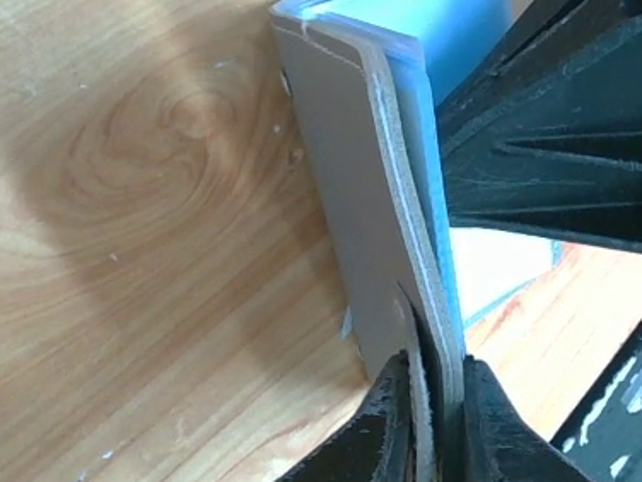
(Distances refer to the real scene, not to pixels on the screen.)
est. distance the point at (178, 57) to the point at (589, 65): 0.088m
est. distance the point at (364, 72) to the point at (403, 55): 0.007m
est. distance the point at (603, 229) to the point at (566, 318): 0.088m
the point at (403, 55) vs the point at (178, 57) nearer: The point at (403, 55)
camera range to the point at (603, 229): 0.176m
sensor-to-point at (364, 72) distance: 0.126m
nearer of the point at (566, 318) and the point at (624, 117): The point at (624, 117)
